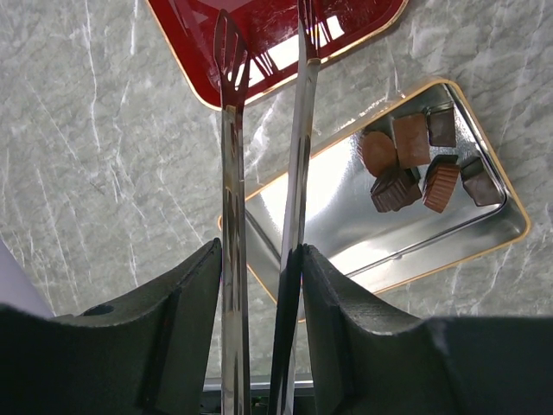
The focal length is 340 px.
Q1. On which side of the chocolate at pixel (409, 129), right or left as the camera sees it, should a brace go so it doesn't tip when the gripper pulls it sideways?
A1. left

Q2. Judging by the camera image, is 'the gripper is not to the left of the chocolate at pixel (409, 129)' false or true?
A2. false

